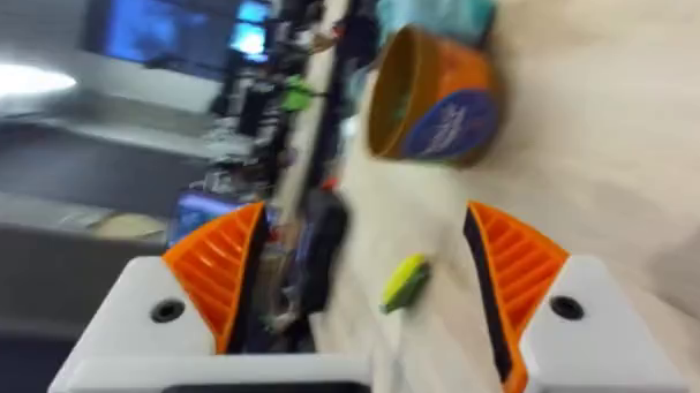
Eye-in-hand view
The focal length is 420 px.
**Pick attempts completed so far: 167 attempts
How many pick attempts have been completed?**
167 attempts

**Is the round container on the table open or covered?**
It is open, with no lid over its mouth.

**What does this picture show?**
It shows a gripper's orange and white fingers over a pale table with an orange tub and a small yellow-green item, in a cluttered room.

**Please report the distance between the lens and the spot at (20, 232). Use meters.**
3.29 metres

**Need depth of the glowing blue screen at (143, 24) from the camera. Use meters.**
4.35 metres

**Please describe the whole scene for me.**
A gripper with orange ridged fingers and white mounts is over a pale tabletop, where there is an orange tub with a blue label and a small yellow and green object. The view is tilted and blurry, and behind the table is a cluttered room with dark items and glowing screens.

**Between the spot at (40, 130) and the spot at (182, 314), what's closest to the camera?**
the spot at (182, 314)

